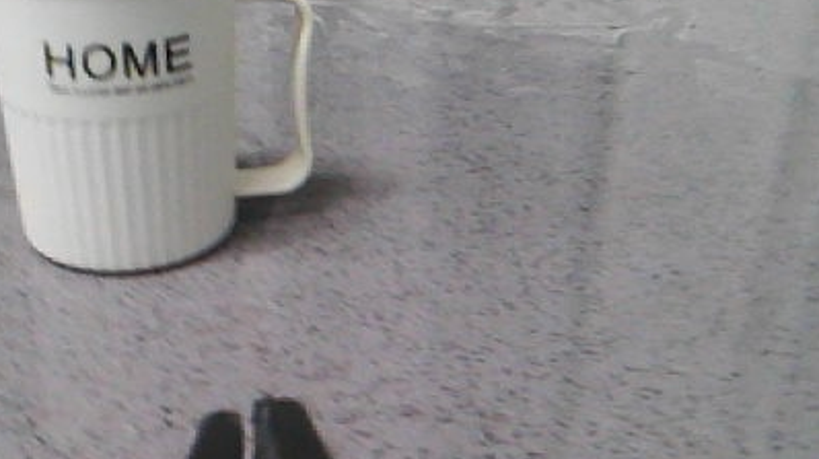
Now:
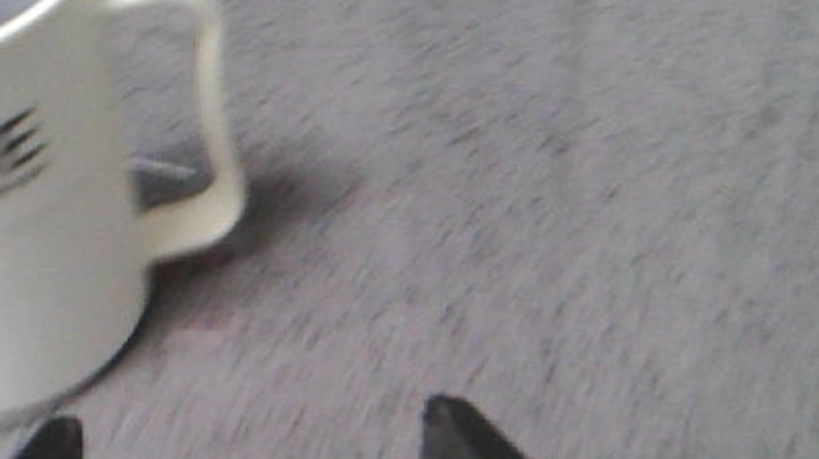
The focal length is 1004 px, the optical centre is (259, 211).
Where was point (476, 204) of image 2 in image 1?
[482, 204]
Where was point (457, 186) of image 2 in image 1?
[470, 193]
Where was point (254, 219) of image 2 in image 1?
[314, 194]
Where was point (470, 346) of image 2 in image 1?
[468, 272]
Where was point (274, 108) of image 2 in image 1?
[334, 140]
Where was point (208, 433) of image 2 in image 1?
[272, 297]
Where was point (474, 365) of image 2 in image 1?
[469, 283]
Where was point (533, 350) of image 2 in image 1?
[514, 278]
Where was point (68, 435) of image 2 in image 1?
on the gripper
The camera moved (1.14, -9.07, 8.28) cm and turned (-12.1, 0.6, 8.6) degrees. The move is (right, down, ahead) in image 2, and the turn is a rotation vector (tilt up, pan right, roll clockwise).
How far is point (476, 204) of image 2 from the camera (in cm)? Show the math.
Match in image 1: (482, 204)
Lens distortion: small
Without the rotation = (482, 204) rotated by (12.1, -0.6, -8.6) degrees = (457, -44)
Shift in y = -44 − 204 = -248 px
Pixels from centre = -44 − 211 = -255 px
Depth = (focal length × move down − pixels from centre × move ahead) ÷ shift = (1004 × (-9.07) − (-255) × 8.28) ÷ (-248) = (-9106.28 − (-2111.4)) ÷ (-248) = -6994.88 ÷ (-248) = 28.2 cm
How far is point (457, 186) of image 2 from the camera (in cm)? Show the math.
Match in image 1: (470, 193)
Lens distortion: small
Without the rotation = (470, 193) rotated by (12.1, -0.6, -8.6) degrees = (444, -54)
Shift in y = -54 − 186 = -240 px
Pixels from centre = -54 − 211 = -265 px
Depth = (focal length × move down − pixels from centre × move ahead) ÷ shift = (1004 × (-9.07) − (-265) × 8.28) ÷ (-240) = (-9106.28 − (-2194.2)) ÷ (-240) = -6912.08 ÷ (-240) = 28.8 cm
